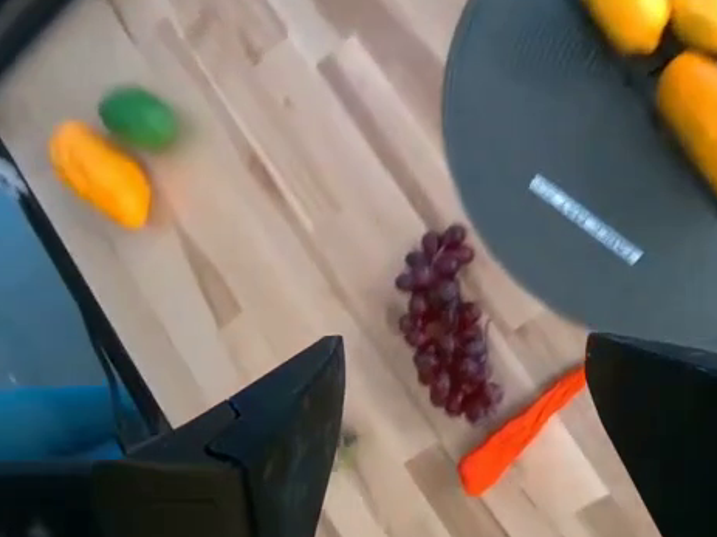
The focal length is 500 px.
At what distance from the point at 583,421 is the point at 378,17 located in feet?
1.200

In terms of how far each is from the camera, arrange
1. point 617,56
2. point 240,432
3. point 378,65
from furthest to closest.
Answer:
point 378,65
point 617,56
point 240,432

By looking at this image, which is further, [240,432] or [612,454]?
[612,454]

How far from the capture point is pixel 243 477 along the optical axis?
63 mm

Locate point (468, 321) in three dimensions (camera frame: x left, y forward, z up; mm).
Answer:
(-85, 378, -40)

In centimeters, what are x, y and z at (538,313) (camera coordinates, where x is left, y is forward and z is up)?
(-14.1, 37.8, -3.5)

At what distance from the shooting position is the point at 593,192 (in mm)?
358

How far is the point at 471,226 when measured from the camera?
0.394 meters

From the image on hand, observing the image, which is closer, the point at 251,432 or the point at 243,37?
the point at 251,432

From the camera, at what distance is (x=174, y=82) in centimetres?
49.1

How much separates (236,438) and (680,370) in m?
0.064

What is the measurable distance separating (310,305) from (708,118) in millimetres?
330

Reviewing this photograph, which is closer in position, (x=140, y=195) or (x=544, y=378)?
(x=544, y=378)

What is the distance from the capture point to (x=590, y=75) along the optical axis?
1.166 ft

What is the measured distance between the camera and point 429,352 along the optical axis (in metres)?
0.370

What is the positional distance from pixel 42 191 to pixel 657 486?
61.5cm

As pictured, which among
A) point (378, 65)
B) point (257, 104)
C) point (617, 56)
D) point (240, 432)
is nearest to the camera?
point (240, 432)

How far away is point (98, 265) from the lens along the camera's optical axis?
20.93 inches

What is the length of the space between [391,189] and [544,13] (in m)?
0.180

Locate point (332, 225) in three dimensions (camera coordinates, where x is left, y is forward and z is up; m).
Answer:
(0.021, 0.438, 0.037)

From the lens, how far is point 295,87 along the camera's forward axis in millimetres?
446

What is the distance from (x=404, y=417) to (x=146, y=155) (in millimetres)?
346

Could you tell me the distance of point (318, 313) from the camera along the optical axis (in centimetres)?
44.6
